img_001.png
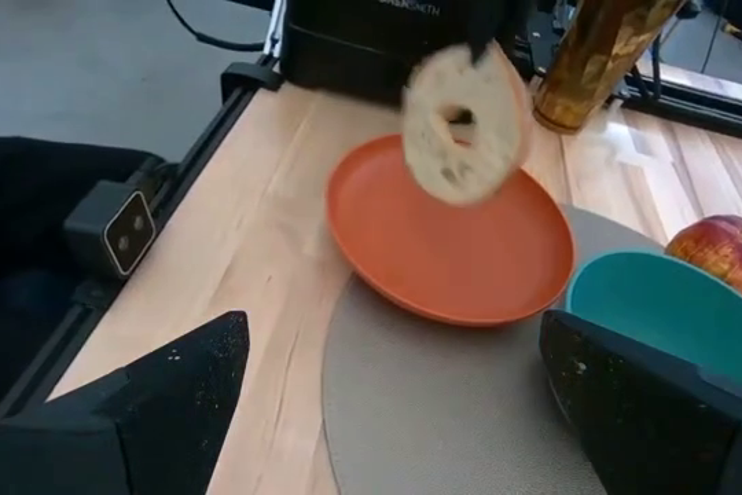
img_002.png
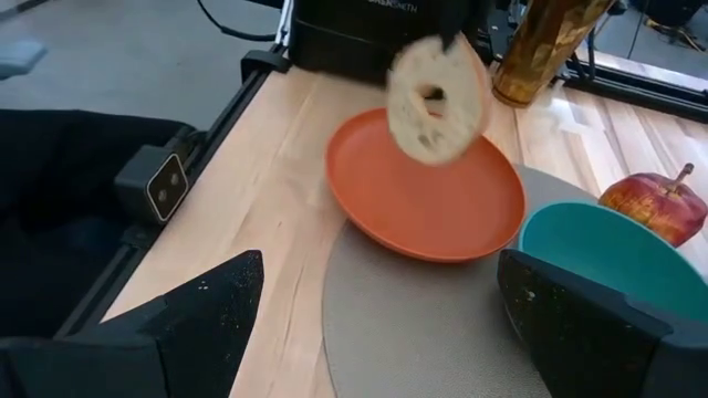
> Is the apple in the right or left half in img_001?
Right
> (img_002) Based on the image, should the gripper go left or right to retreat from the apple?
Left
